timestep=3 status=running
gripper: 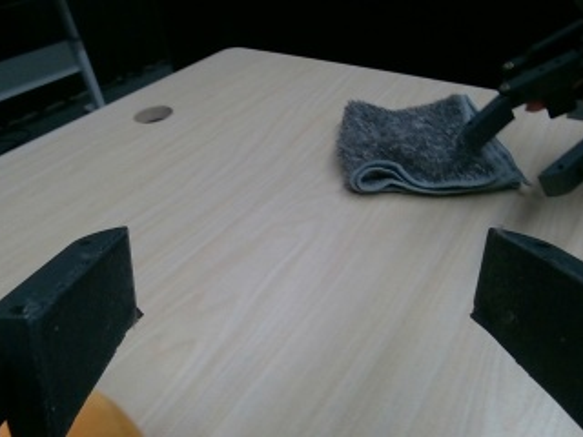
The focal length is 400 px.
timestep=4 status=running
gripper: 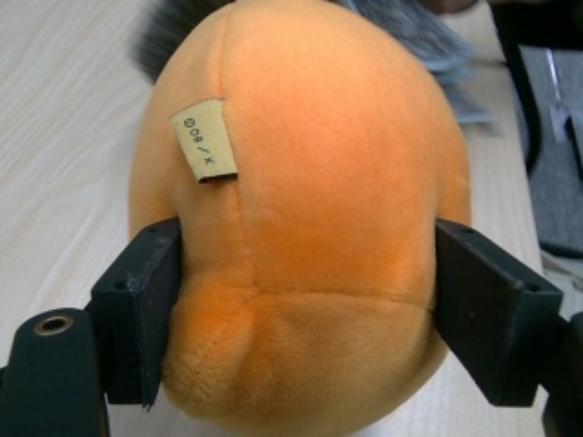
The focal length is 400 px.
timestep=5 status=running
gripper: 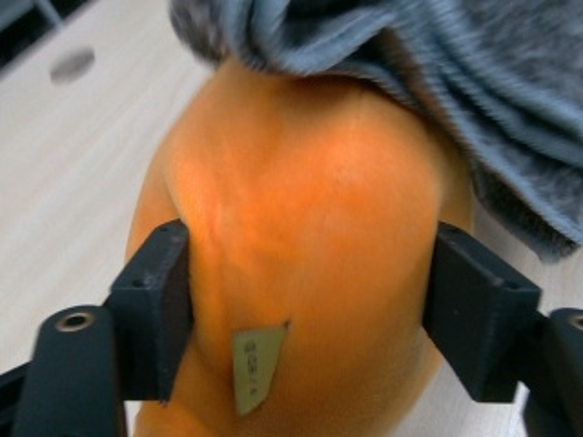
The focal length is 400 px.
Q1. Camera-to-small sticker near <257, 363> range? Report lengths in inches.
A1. roughly 3.3 in

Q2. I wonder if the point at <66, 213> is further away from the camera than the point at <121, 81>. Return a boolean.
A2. false

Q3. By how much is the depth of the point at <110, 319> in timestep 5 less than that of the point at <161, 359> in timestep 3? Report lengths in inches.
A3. 6.9 in

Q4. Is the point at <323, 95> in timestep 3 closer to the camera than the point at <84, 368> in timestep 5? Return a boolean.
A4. false

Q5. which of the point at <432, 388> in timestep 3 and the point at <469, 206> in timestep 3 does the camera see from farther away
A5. the point at <469, 206> in timestep 3

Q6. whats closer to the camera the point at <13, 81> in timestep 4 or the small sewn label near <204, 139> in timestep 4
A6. the small sewn label near <204, 139> in timestep 4

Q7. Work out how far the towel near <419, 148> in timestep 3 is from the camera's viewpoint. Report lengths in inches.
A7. roughly 13.5 in

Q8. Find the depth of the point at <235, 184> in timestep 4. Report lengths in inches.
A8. roughly 2.9 in

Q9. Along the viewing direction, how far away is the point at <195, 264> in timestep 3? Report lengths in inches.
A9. roughly 11.6 in

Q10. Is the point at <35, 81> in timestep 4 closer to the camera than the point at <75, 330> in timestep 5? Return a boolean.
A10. false

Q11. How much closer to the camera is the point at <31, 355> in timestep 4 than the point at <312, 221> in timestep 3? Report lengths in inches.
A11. 10.8 in

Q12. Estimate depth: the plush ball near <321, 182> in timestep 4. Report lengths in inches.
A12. roughly 2.9 in

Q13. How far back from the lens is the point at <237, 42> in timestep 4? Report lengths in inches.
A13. roughly 3.2 in

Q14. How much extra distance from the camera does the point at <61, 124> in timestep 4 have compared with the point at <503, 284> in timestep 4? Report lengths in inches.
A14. roughly 6.8 in

